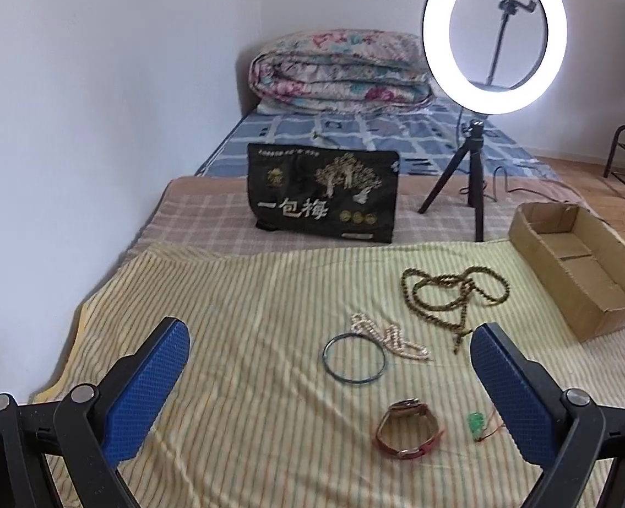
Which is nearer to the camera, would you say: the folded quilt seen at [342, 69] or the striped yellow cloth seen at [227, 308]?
Should be the striped yellow cloth.
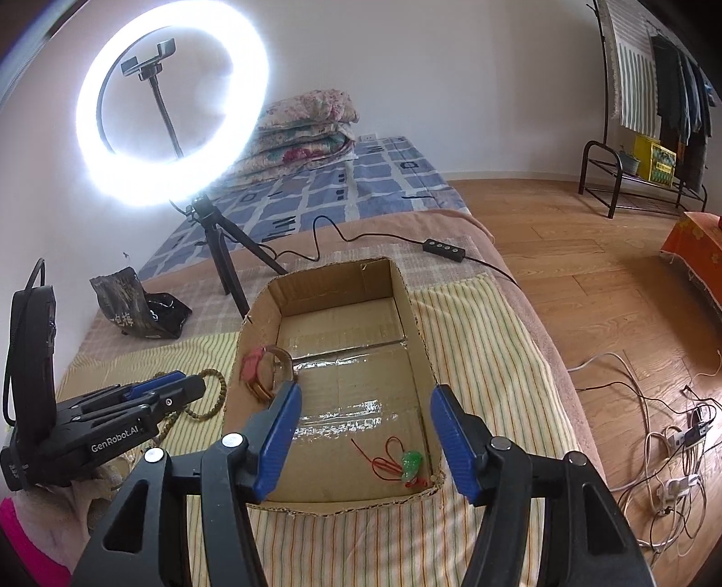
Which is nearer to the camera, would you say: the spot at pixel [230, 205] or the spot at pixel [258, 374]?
Should be the spot at pixel [258, 374].
